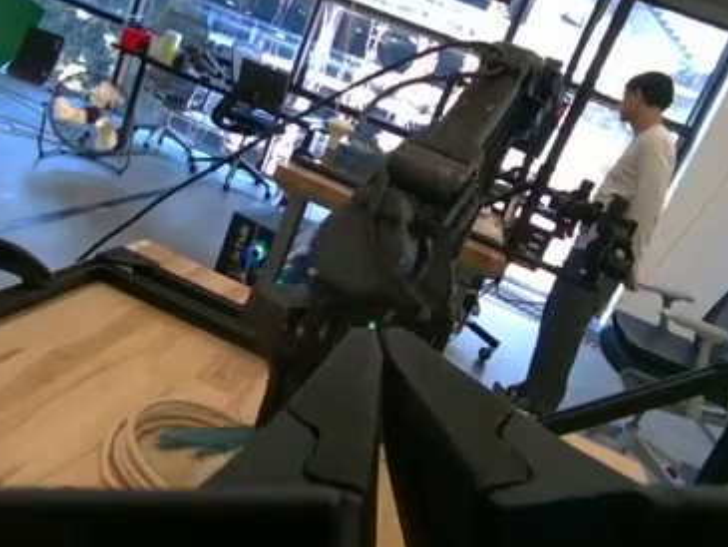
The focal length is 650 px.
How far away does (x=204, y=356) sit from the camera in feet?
2.301

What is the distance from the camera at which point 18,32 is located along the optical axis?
4413 mm

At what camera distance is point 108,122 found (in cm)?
442.2

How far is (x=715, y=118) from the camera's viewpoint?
4.263 meters

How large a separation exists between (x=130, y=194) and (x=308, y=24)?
175.9 cm

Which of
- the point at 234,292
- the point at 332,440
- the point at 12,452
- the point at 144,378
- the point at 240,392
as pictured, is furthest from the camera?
the point at 234,292

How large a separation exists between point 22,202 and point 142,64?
166.8 cm

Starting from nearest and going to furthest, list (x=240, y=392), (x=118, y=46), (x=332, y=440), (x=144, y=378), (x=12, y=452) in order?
(x=332, y=440) → (x=12, y=452) → (x=144, y=378) → (x=240, y=392) → (x=118, y=46)

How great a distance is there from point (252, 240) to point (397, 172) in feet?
7.483

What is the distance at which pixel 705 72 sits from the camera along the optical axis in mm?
4376

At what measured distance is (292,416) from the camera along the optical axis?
73mm

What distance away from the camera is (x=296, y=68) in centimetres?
460.0

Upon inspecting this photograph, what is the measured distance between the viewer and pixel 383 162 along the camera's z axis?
522 mm

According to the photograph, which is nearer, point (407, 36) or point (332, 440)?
point (332, 440)

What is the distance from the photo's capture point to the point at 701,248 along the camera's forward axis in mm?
4342

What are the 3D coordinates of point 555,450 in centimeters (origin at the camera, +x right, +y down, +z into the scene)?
(1.9, 1.8, 6.7)

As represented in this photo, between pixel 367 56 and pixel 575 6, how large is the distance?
1454 mm

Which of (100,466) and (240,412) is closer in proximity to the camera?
(100,466)

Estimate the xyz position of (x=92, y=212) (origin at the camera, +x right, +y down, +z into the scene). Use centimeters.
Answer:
(-150.9, -33.7, 348.8)

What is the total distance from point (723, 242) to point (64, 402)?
461.9 cm

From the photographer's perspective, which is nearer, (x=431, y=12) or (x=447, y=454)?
(x=447, y=454)

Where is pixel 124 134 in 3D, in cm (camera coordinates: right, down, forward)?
(-170.7, -98.7, 446.7)

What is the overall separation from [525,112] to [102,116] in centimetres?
429.4
